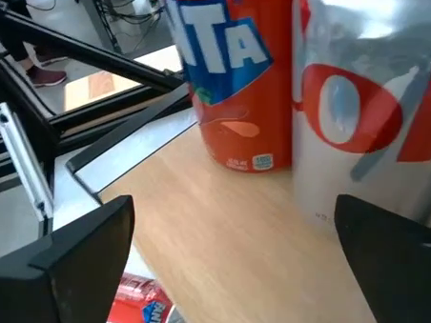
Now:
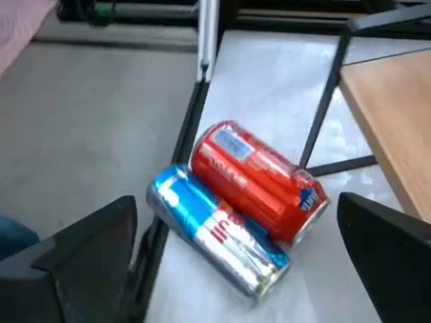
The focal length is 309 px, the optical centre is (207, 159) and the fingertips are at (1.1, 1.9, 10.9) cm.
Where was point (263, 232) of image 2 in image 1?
out of view
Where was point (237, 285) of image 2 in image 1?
out of view
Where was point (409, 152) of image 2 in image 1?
[171, 260]
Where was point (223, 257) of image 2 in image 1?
out of view
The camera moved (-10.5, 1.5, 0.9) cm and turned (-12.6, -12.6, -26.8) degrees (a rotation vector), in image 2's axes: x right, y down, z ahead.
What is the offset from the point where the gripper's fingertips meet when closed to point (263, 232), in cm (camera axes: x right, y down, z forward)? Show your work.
Match in image 1: out of view, so can't triangulate
Depth by eye ≈ 25.7 cm
Right of the camera = (x - centre x) * depth / focal length = (263 - 207) * 25.7 / 309 = 4.7 cm
Down from the camera = (y - centre y) * depth / focal length = (232 - 159) * 25.7 / 309 = 6.1 cm
Offset = (right, down, depth) - fingertips = (4.7, 6.1, 25.7) - (1.1, 1.9, 10.9) = (3.6, 4.2, 14.8) cm
Between the fingers? no
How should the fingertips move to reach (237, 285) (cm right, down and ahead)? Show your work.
Match in image 1: out of view, so can't triangulate
Depth by eye ≈ 23.8 cm
Right of the camera = (x - centre x) * depth / focal length = (237 - 207) * 23.8 / 309 = 2.3 cm
Down from the camera = (y - centre y) * depth / focal length = (285 - 159) * 23.8 / 309 = 9.7 cm
Offset = (right, down, depth) - fingertips = (2.3, 9.7, 23.8) - (1.1, 1.9, 10.9) = (1.2, 7.8, 12.9) cm
Between the fingers? no
